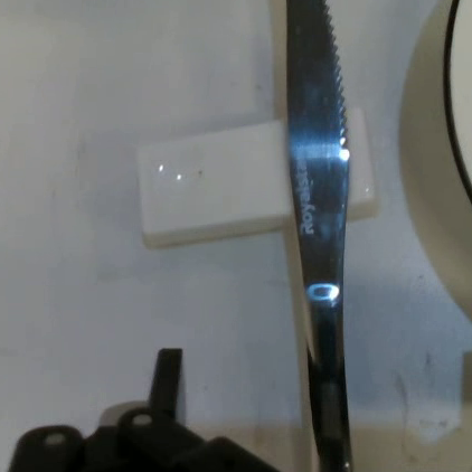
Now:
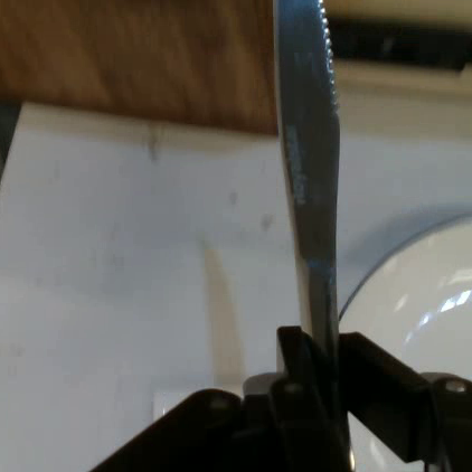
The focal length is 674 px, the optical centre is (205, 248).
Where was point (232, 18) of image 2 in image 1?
out of view
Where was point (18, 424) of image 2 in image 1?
out of view
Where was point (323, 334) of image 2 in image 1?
on the gripper
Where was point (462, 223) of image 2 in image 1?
out of view
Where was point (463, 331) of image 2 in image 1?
out of view
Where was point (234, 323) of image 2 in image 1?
[259, 46]
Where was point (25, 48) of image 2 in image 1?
out of view
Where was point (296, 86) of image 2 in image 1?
moved
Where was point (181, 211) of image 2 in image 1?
out of view
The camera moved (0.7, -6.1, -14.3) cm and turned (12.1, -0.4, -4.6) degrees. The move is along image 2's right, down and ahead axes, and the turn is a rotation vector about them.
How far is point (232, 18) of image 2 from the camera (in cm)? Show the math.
Match in image 1: out of view, so can't triangulate
Depth by eye ~ 34.0 cm
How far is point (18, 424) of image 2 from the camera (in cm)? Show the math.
Match in image 1: out of view, so can't triangulate
Depth by eye ~ 38.9 cm
